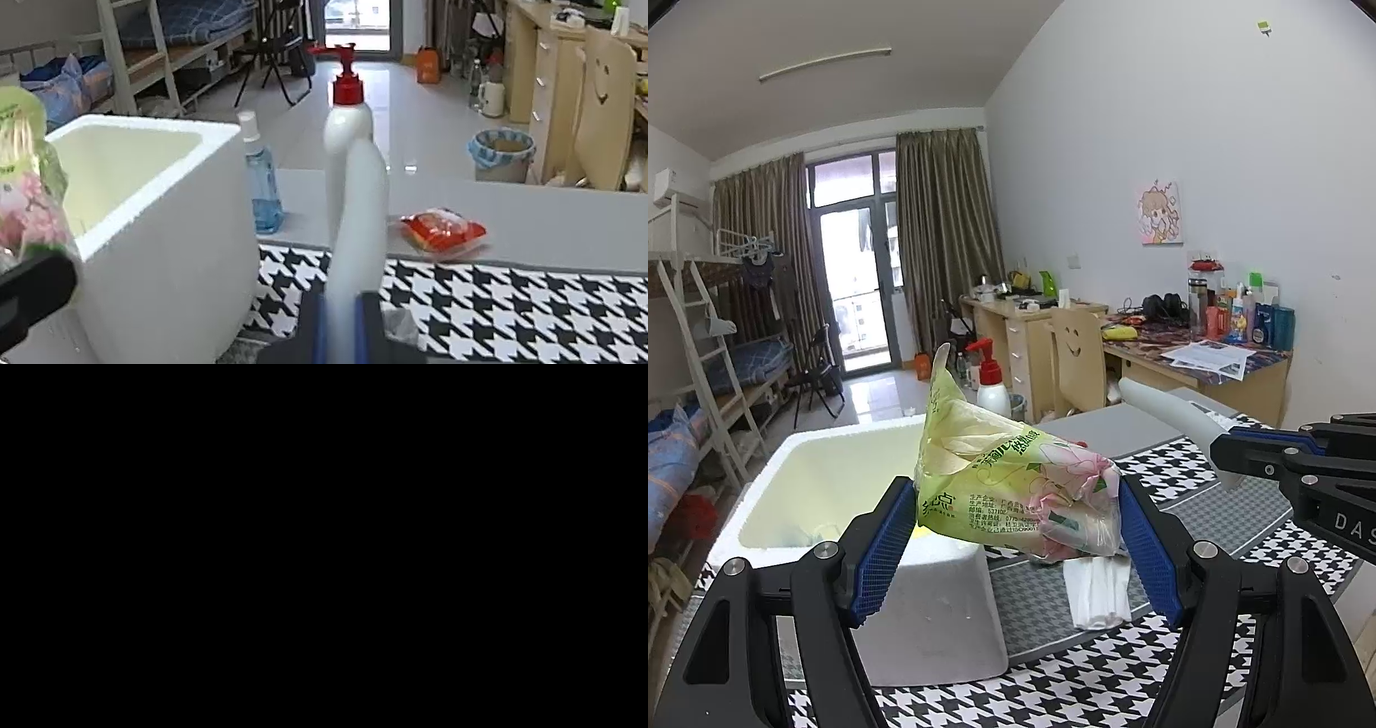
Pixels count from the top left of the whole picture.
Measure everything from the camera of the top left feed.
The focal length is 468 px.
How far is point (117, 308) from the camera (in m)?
0.216
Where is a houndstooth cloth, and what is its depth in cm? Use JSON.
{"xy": [528, 306], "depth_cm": 37.5}
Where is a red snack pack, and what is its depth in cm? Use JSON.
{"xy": [440, 234], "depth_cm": 43.9}
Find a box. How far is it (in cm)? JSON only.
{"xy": [161, 215], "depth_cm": 24.8}
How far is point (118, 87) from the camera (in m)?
1.990
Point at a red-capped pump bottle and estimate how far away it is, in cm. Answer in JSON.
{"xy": [347, 116], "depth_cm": 39.1}
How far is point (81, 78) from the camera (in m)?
1.582
